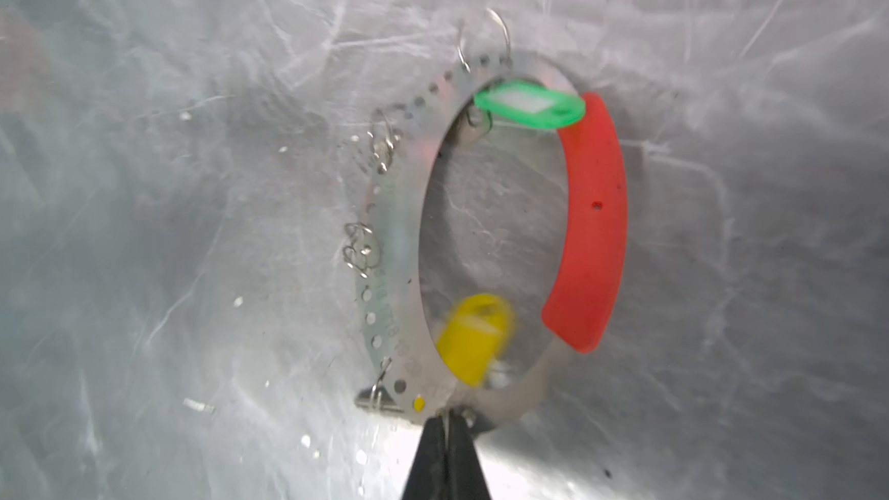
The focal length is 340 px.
For a two-finger grasp, how wide is the green key tag in mm? Tell me briefly.
=> The green key tag has a width of 14 mm.
Compute the depth of the green key tag in camera coordinates. Report lengths in mm. Tell me briefly.
=> Relative to the camera, the green key tag sits at a depth of 122 mm.
